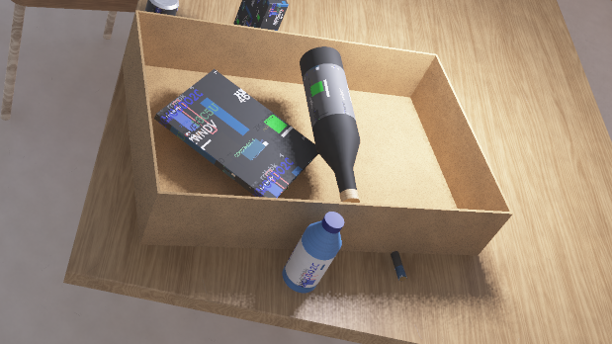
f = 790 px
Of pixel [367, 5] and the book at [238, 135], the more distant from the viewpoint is pixel [367, 5].
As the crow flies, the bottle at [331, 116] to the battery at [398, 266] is 0.27 meters.
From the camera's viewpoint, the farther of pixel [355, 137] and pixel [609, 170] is pixel [609, 170].
